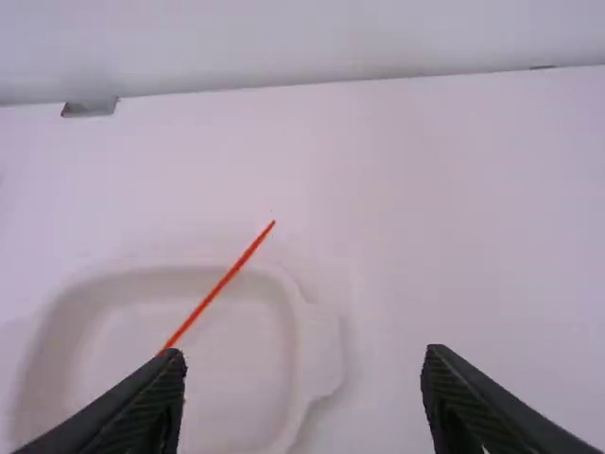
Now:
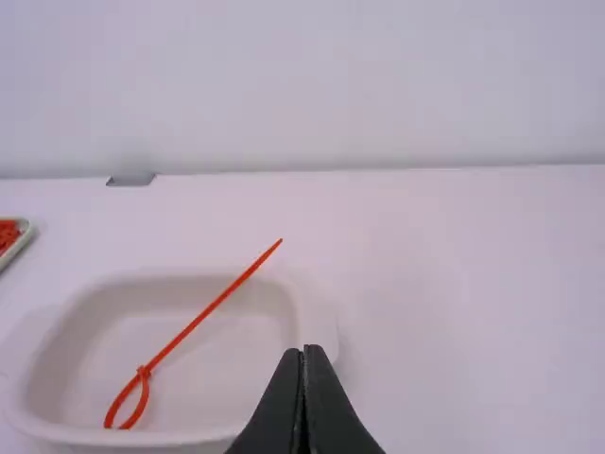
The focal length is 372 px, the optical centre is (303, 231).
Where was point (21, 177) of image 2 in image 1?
out of view
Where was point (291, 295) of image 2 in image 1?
[288, 293]
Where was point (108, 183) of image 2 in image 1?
[63, 113]
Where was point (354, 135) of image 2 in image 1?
[356, 38]
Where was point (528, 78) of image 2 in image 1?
out of view
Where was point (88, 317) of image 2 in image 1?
[70, 320]
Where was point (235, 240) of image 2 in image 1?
[221, 196]
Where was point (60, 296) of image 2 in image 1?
[37, 281]
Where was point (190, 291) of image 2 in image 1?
[176, 281]
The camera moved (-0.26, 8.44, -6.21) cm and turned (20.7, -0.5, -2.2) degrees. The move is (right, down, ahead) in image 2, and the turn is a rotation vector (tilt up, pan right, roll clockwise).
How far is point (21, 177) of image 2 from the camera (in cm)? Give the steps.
In image 1: out of view, so can't triangulate
Estimated depth ≈ 57.2 cm
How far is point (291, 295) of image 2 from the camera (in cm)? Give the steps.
In image 1: (288, 293)
Lens distortion: small
Corrected for the turn = (288, 293) rotated by (-20.7, 0.5, 2.2) degrees = (284, 446)
Parallax in y = 446 - 295 = 151 px
Pixels from centre = 446 - 231 = 215 px
Depth = (focal length × move down - pixels from centre × move ahead) / parallax = (372 × 8.44 - 215 × (-6.21)) / 151 = (3139.68 - (-1335.15)) / 151 = 4474.83 / 151 = 29.6 cm
